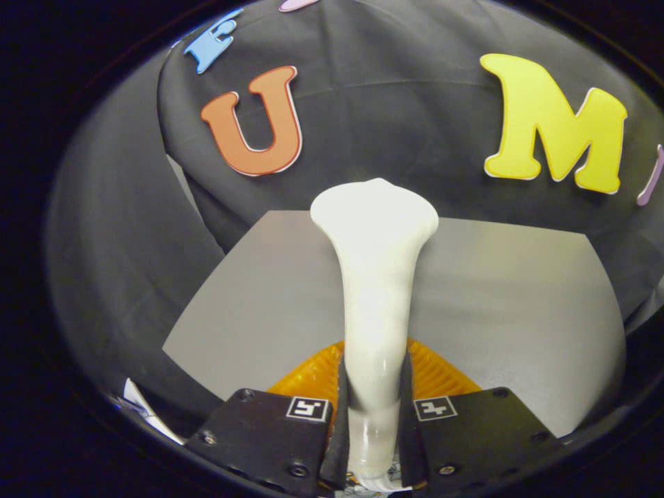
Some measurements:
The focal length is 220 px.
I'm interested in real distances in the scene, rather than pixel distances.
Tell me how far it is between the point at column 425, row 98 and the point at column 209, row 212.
27.6 in.

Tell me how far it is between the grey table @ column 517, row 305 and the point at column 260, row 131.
23.0 in.

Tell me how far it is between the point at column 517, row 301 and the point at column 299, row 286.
8.0 in.

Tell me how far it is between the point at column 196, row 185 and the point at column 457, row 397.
30.6 in.

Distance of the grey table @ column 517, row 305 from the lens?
5.3 in.

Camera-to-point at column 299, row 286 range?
8.4 in.

